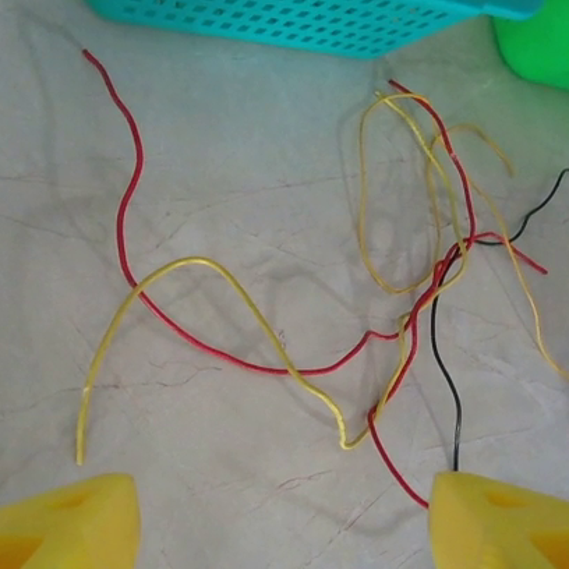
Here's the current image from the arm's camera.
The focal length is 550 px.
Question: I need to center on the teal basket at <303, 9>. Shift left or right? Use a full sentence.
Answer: For alignment with the teal basket at <303, 9>, the direction of travel is right.

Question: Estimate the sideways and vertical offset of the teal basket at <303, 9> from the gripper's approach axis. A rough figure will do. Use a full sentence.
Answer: The in-plane displacement from the gripper axis to the teal basket at <303, 9> amounts to 1 centimeter right and 8 centimeters up.

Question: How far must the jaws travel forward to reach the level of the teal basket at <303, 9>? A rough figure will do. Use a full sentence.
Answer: Measured along the approach axis, the fingertips are short of the teal basket at <303, 9> by 25 centimeters.

